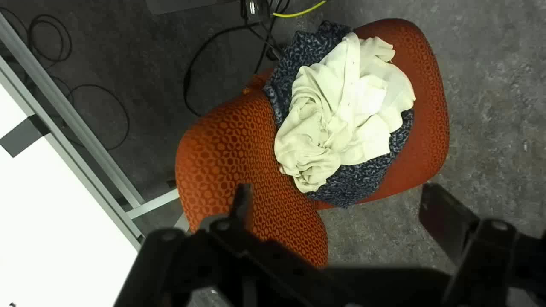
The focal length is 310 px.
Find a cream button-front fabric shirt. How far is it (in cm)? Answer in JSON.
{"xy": [353, 94], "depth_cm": 69.6}
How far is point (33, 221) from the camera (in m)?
0.802
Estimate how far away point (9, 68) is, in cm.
70.5
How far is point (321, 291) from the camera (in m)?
0.075
